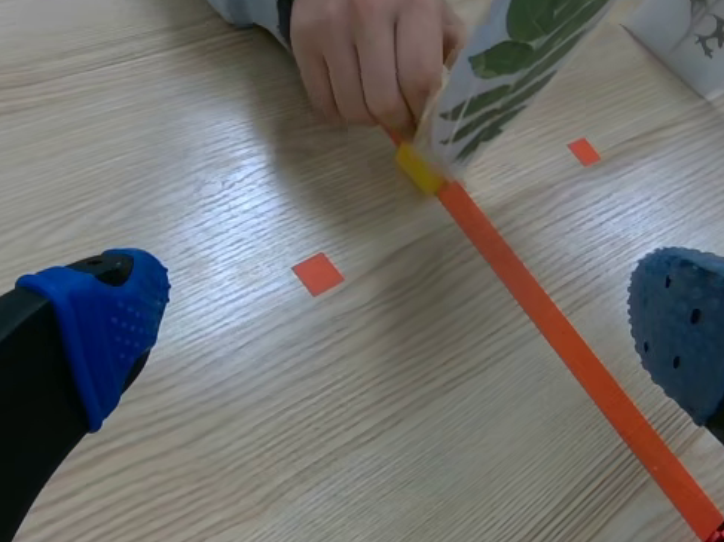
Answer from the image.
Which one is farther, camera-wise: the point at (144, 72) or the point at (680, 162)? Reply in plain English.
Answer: Looks like the point at (680, 162).
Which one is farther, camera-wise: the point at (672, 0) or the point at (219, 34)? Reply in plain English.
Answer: Looks like the point at (672, 0).
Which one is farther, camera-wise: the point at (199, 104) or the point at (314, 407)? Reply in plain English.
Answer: Looks like the point at (199, 104).
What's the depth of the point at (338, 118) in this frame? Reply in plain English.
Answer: 325 millimetres.
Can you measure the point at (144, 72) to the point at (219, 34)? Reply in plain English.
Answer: 57 millimetres
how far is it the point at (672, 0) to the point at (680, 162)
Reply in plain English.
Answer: Around 138 millimetres.
